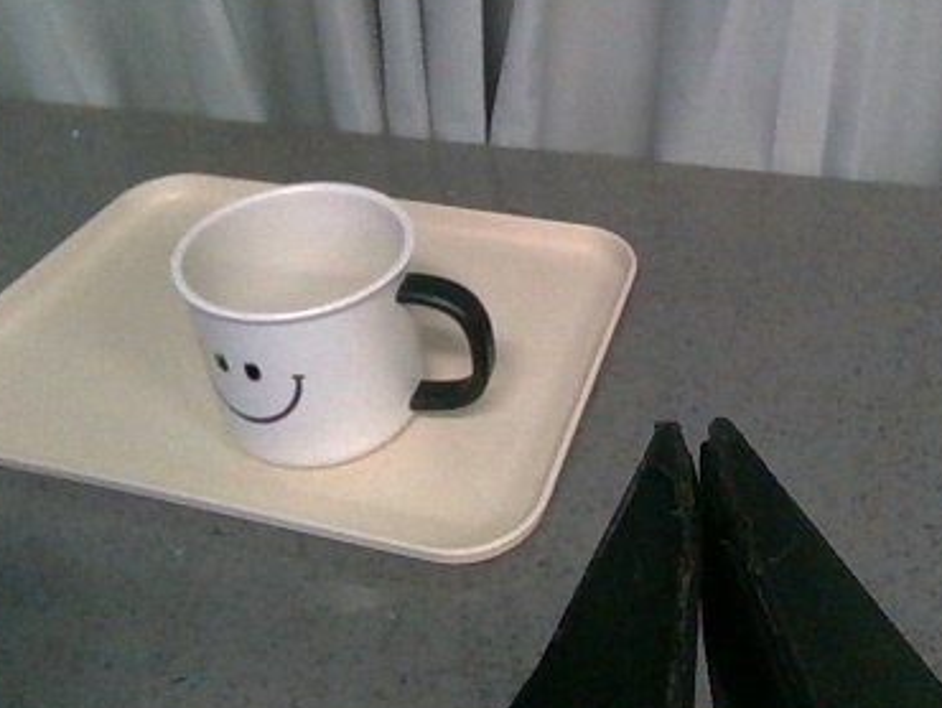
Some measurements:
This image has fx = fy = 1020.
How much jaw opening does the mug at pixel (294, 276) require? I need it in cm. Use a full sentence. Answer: The width across the mug at pixel (294, 276) works out to 9.3 cm.
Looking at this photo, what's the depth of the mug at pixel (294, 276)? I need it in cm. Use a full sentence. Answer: The camera is separated from the mug at pixel (294, 276) by 44.7 cm.
